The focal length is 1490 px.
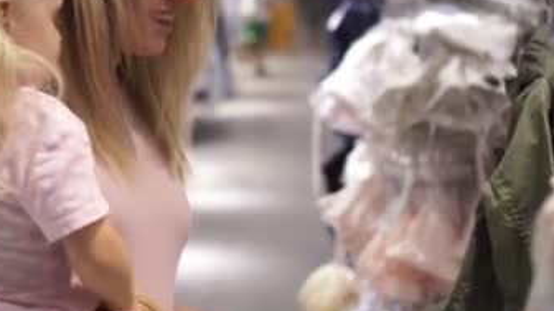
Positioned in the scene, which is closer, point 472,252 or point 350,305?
point 472,252

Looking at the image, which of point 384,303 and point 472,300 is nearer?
point 472,300

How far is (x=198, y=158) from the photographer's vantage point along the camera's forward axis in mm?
10764

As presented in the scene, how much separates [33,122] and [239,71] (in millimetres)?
16349

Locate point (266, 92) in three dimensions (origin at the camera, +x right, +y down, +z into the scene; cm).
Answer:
(-11, -65, 1544)

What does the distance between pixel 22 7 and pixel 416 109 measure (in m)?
1.94

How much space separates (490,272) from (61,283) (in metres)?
0.47

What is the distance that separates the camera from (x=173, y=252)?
1908mm

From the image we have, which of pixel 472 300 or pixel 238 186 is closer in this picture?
pixel 472 300

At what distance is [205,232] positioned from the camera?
7.97 m

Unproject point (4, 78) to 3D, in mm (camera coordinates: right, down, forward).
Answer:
(-283, -80, 1541)

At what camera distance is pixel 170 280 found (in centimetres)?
191

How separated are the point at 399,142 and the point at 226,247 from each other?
162 inches

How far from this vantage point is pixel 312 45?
21597 mm

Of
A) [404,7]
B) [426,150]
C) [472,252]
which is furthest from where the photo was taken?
[404,7]

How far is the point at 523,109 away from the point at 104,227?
0.50m

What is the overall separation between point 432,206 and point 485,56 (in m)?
0.37

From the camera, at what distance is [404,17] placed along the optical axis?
4874mm

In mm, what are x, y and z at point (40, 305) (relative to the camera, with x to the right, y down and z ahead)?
(-258, 163, 1624)

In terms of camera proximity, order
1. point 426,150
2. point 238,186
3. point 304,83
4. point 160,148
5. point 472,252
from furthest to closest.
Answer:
point 304,83 → point 238,186 → point 426,150 → point 160,148 → point 472,252

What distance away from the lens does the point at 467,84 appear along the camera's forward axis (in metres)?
3.38

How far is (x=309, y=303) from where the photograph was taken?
4.08 metres

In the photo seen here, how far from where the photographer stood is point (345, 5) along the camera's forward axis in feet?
18.4
